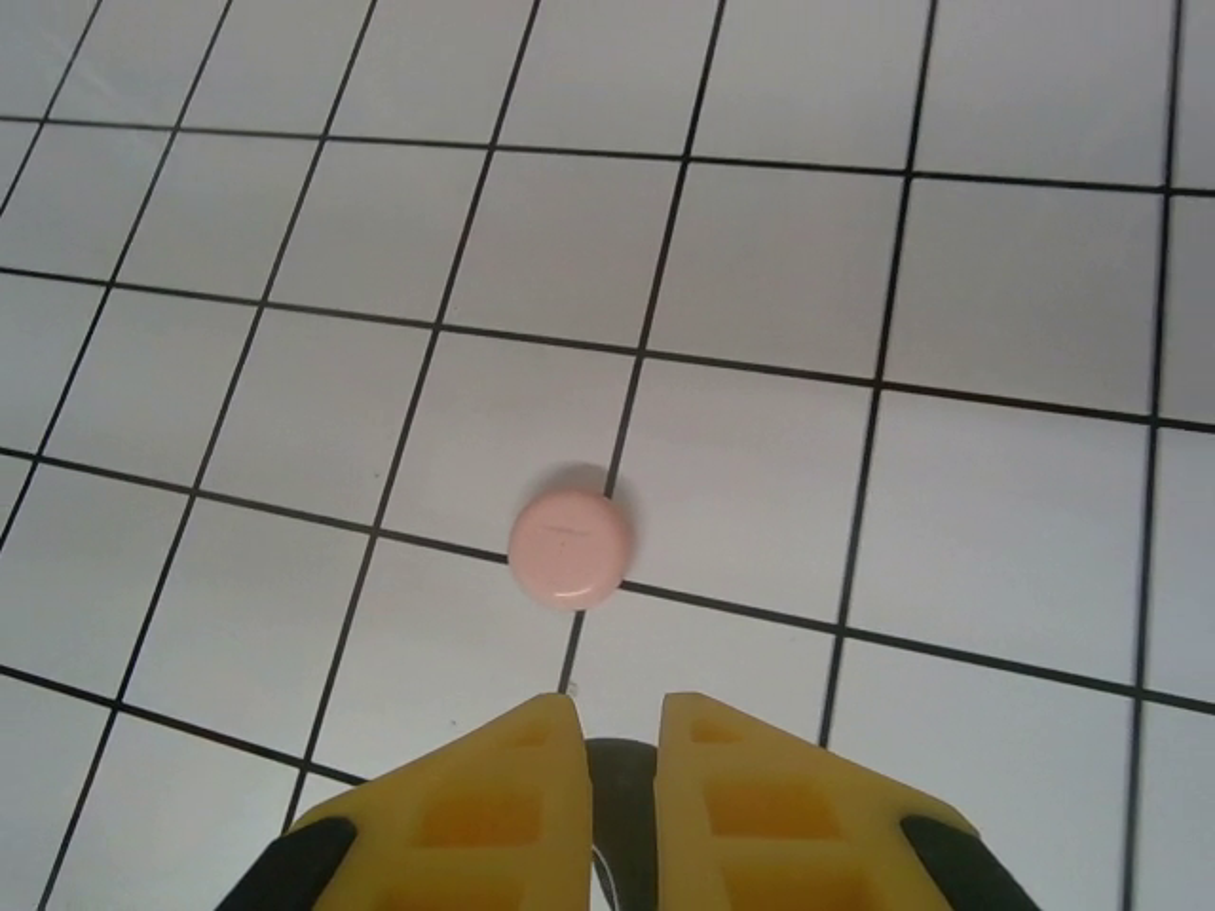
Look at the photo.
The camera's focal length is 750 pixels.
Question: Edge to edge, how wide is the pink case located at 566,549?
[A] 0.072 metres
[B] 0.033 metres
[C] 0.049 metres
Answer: [C] 0.049 metres

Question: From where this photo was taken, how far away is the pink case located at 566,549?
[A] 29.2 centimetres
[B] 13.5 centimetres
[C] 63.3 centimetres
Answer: [A] 29.2 centimetres

